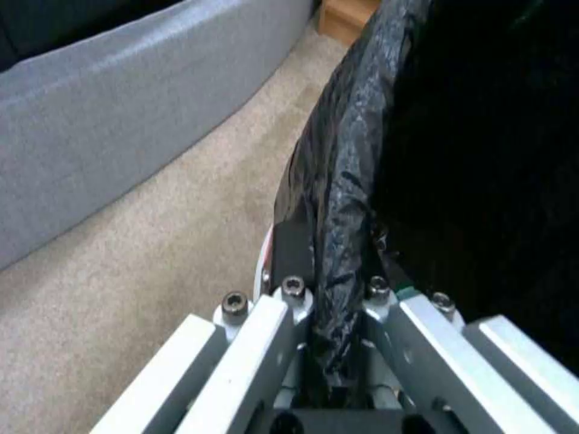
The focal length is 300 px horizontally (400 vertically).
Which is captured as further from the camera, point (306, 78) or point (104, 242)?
point (306, 78)

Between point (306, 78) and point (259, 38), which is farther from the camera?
point (306, 78)

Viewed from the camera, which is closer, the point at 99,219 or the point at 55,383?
the point at 55,383

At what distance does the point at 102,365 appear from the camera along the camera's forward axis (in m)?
0.365

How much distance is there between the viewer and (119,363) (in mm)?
370

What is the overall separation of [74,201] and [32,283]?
0.319 ft

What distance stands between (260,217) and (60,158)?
11.40 inches

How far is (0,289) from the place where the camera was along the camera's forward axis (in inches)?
15.39

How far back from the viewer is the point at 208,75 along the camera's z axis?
519 millimetres

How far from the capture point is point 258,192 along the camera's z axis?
53.6cm

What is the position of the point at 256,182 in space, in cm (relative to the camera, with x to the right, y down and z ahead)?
(-6.1, -4.7, 54.7)

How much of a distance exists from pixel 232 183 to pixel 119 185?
18.3 centimetres

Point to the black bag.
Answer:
(337,242)

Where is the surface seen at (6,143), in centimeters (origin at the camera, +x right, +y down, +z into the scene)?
(-32.6, -6.4, 33.5)

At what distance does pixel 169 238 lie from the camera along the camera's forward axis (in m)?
0.465

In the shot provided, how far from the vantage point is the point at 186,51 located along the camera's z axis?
463mm

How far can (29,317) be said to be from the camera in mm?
380

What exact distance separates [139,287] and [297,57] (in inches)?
22.55
